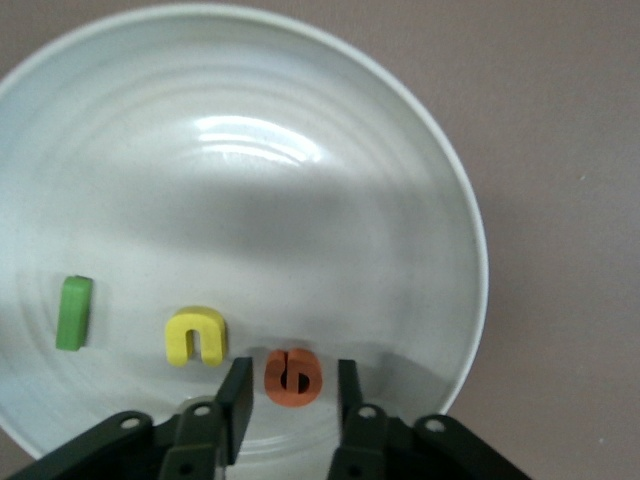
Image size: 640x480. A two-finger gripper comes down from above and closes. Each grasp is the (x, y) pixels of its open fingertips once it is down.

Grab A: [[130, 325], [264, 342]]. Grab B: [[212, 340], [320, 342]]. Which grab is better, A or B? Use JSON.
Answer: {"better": "A", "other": "finger_hits_object"}

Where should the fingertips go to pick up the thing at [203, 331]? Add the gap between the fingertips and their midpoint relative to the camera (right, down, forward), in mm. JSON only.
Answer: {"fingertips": [[141, 335], [251, 333]], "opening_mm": 46, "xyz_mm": [-53, 39, 163]}

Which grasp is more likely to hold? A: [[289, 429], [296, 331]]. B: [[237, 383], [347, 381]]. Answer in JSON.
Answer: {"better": "B", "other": "blocked"}

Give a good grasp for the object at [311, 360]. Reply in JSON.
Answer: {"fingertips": [[238, 375], [345, 376]]}

